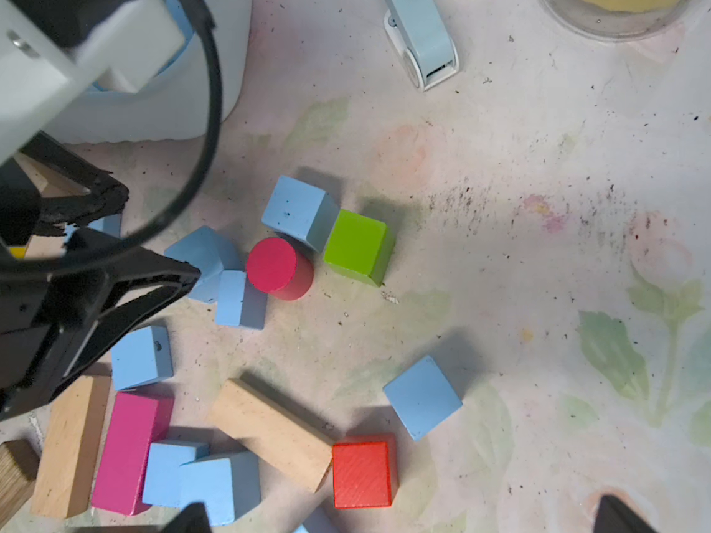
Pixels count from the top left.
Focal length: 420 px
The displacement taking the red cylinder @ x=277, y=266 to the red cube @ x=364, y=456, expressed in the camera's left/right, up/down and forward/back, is 5 centimeters to the right, 9 centimeters down and 2 centimeters back.
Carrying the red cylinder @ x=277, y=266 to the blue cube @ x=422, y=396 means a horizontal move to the right in the frame.
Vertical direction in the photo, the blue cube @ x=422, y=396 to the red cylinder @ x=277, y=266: up.
